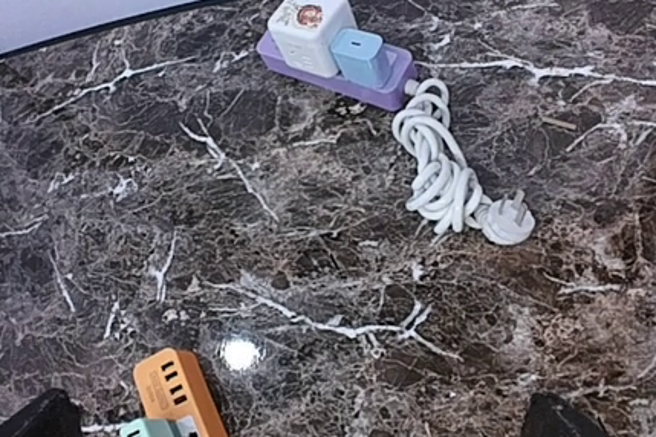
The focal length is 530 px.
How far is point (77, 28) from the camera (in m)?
0.750
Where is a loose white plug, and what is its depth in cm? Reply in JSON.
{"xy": [509, 222], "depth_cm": 34.5}
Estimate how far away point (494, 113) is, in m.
0.433
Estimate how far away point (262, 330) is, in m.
0.421
